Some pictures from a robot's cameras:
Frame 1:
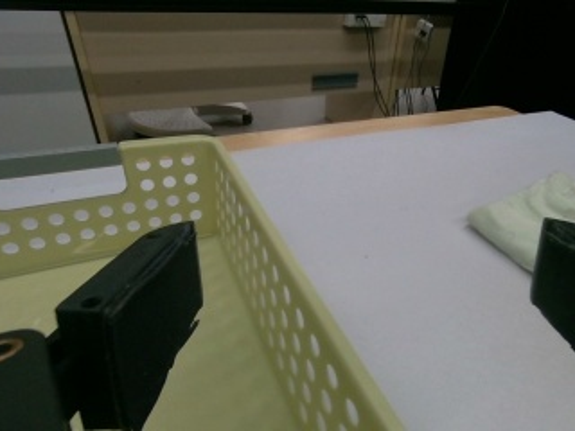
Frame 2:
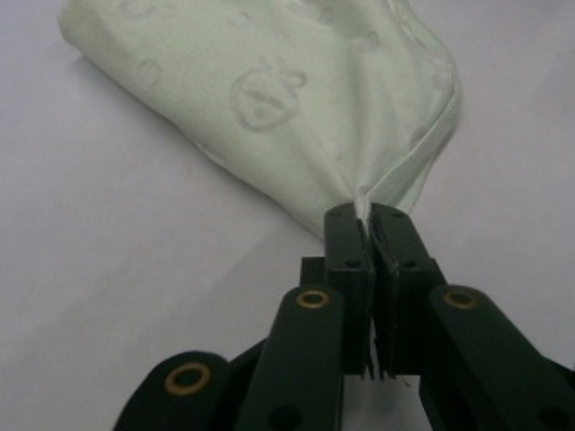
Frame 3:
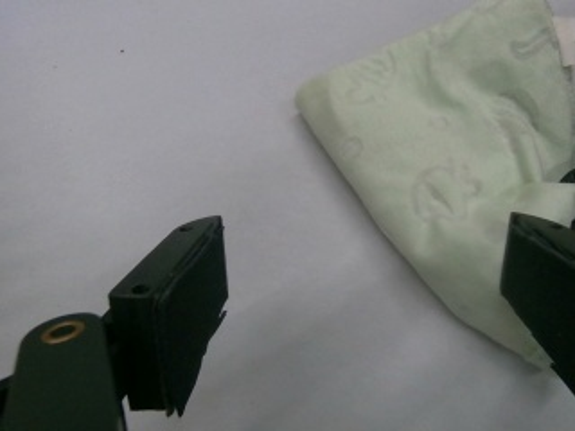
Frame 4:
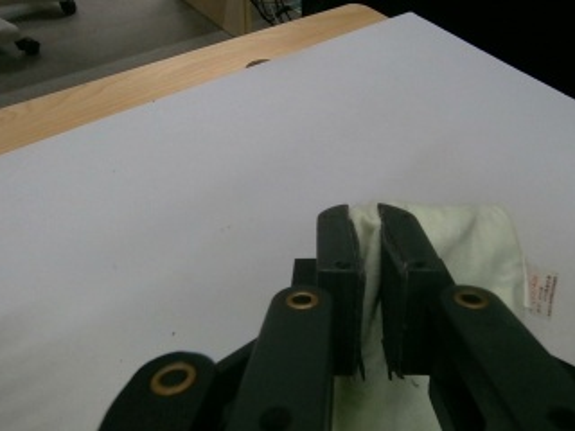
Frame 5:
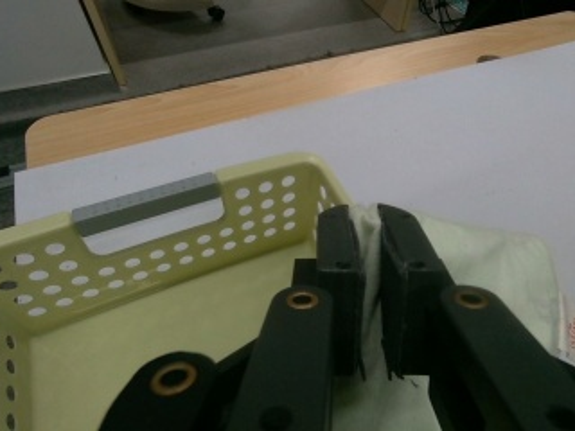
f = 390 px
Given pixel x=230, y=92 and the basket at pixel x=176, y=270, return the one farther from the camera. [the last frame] pixel x=230, y=92
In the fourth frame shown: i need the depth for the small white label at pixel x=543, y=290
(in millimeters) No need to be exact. 271 millimeters
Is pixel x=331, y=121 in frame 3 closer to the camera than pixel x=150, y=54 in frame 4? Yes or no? yes
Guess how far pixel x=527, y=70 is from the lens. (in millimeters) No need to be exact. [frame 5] 448 millimeters
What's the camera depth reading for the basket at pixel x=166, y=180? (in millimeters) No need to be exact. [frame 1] 296 millimeters
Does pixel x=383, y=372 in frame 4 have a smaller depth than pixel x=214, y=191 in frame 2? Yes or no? yes
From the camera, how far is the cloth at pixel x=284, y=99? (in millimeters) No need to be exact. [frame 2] 106 millimeters
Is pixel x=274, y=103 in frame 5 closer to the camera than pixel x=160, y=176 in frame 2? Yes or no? no
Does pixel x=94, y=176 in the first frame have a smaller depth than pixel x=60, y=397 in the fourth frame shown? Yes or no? no
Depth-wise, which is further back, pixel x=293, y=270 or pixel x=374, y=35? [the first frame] pixel x=374, y=35
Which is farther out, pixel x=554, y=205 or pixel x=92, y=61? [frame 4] pixel x=92, y=61
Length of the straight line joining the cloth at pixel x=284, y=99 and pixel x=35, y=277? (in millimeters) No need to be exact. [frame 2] 82 millimeters
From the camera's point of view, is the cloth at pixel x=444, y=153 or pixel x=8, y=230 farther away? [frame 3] pixel x=8, y=230
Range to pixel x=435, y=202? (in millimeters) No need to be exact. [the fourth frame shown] 321 millimeters
